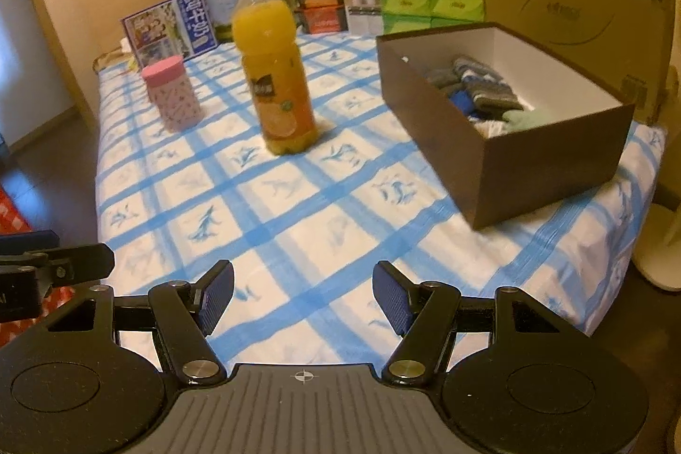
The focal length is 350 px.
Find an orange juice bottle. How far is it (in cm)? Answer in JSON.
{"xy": [276, 68], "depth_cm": 46.4}
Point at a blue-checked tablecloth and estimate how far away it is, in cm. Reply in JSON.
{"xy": [285, 214], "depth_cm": 43.7}
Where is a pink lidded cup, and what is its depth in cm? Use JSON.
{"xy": [172, 93], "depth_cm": 64.0}
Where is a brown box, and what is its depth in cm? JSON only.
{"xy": [529, 158], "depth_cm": 29.6}
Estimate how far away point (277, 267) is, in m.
0.375
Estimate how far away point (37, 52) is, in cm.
215.3
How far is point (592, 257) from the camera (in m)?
0.287
